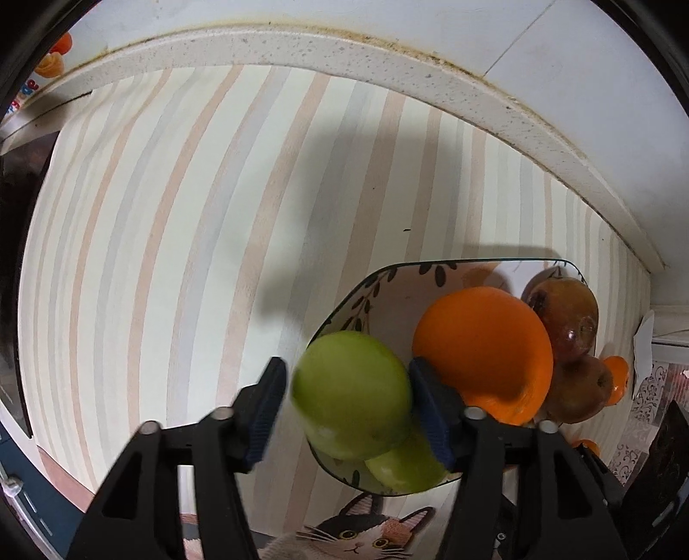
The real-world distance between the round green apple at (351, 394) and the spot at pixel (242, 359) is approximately 0.098 metres.
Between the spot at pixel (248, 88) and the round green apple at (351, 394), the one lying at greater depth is the spot at pixel (248, 88).
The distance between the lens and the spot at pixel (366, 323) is 0.156 metres.
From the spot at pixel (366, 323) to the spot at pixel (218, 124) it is 0.183 metres.
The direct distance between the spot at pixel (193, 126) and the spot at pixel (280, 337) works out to 0.178 metres.
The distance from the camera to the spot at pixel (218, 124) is 0.155 metres.
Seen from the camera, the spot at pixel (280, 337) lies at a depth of 0.162 metres.
